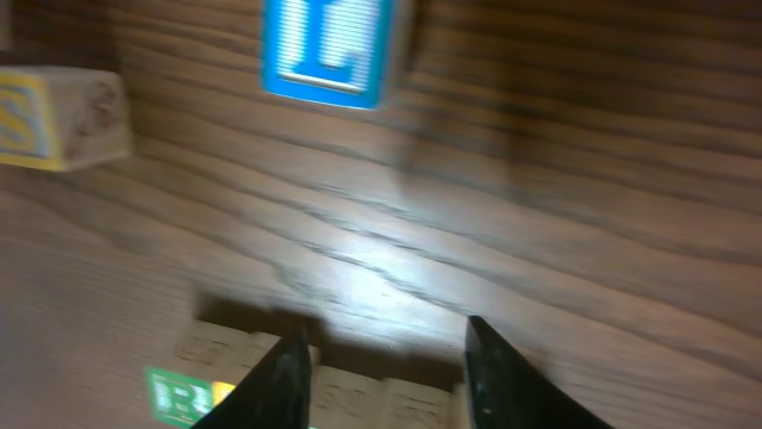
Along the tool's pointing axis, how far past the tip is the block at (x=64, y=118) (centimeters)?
5.1 centimeters.

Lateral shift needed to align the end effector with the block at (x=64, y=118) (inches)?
4.0 inches left.

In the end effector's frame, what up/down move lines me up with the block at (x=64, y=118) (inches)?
1.9 inches up.

